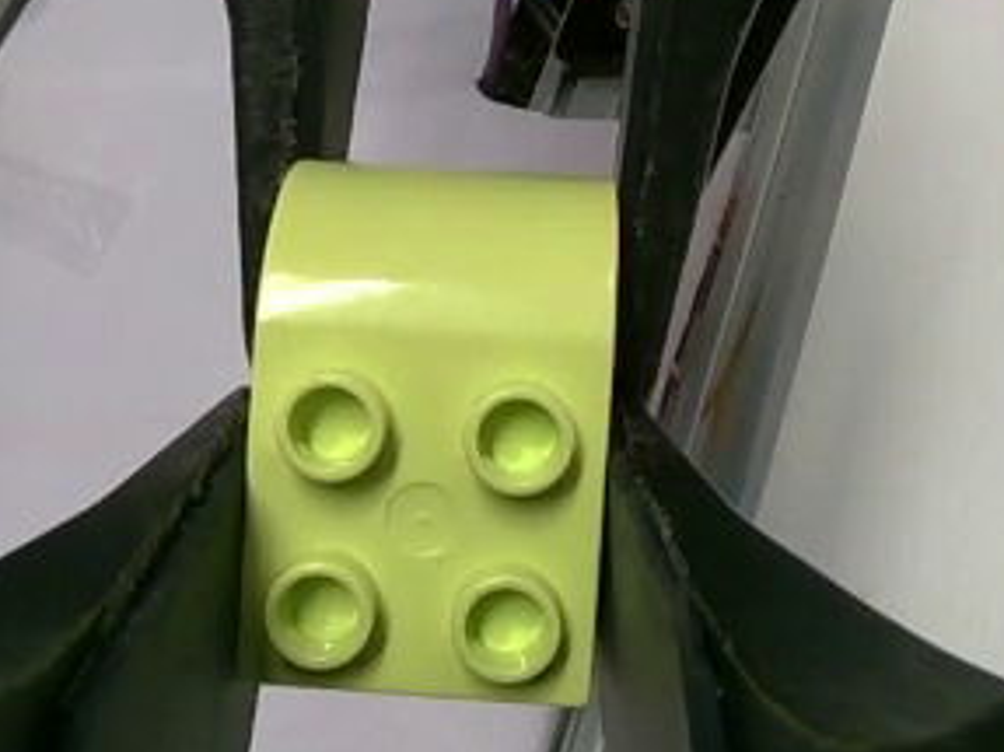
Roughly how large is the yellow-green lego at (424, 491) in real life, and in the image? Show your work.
Real size ≈ 4.7 cm
Endpoints: (412, 691), (444, 175)
Size in pixels = √((444 - 412)² + (691 - 175)²) = 517 px
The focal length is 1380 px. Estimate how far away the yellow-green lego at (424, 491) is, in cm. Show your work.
Depth = focal length × real size / size in pixels = 1380 × 4.7 / 517 = 12.5 cm
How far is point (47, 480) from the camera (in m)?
0.568
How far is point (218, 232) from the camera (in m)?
0.598
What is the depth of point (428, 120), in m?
0.568
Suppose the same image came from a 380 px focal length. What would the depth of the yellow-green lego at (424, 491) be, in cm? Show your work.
Depth = focal length × real size / size in pixels = 380 × 4.7 / 517 = 3.5 cm
